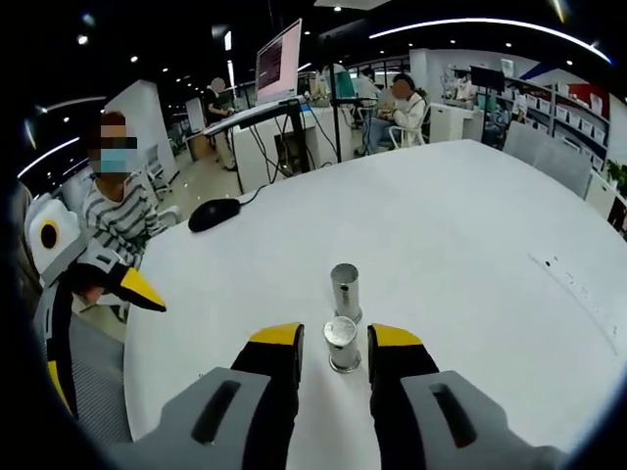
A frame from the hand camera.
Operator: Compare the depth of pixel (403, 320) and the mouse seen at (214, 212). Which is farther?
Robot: It's the mouse seen at (214, 212).
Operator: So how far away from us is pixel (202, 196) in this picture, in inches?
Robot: Roughly 92.5in.
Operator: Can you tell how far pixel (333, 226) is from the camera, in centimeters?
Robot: 29.3cm from the camera.
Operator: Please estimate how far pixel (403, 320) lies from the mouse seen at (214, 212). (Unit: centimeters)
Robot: ~34.0cm
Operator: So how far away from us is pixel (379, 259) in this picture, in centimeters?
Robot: Roughly 23.3cm from the viewpoint.
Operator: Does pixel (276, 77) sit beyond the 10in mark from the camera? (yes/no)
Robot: yes
